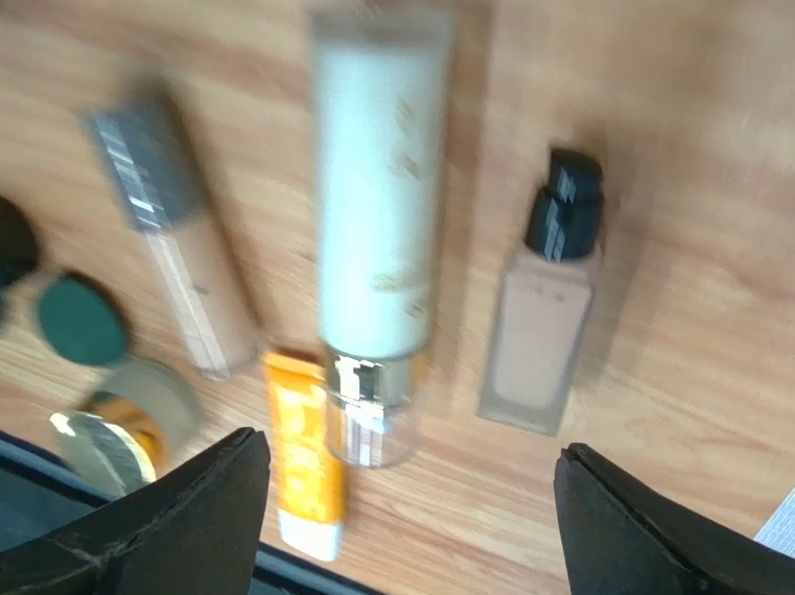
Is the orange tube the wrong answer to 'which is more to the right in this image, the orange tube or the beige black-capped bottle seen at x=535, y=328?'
yes
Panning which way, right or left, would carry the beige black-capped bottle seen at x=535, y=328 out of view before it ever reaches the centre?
left
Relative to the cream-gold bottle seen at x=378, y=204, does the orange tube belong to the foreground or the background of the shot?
the background
